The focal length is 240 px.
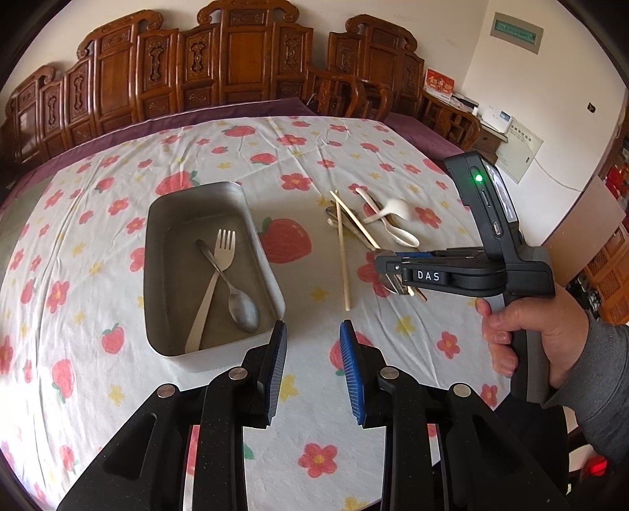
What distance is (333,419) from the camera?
18.8 cm

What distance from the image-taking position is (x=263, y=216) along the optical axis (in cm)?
32.7

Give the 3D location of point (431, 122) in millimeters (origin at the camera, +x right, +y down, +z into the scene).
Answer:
(757, -933, 1221)

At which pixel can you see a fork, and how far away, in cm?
(214, 279), 24.9 cm

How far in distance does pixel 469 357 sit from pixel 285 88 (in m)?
1.347

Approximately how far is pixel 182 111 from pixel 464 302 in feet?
4.427

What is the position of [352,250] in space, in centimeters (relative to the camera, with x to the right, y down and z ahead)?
(5.1, -2.3, 31.6)

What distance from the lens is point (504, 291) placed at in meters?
0.126

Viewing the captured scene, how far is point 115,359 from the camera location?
0.175 m

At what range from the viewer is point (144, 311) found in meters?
0.163

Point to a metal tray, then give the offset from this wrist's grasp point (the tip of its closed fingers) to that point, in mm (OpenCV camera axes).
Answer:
(155, 275), offset (-168, -27, 87)

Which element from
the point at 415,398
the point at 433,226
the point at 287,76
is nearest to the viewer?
the point at 415,398

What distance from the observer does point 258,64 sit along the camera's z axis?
2.850ft

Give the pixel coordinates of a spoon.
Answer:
(235, 291)

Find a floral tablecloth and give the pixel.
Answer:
[98,373]

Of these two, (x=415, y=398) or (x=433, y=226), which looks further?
(x=433, y=226)

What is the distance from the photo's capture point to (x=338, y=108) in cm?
81.0

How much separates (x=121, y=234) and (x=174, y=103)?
103.9 cm

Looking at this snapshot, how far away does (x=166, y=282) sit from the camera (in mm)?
241

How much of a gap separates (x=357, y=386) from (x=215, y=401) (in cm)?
4.7

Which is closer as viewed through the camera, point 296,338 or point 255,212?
point 296,338
